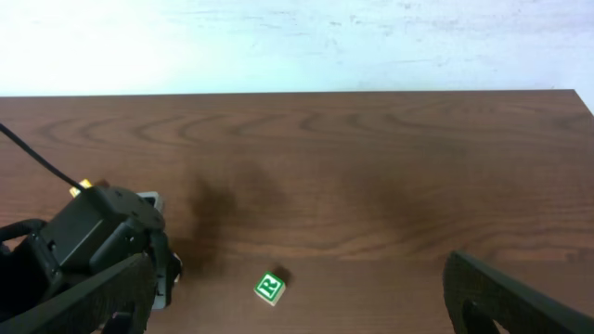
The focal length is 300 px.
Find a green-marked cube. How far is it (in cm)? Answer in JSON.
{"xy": [269, 289], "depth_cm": 39.3}
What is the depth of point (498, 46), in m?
0.57
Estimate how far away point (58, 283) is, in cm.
20.8
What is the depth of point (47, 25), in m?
0.57
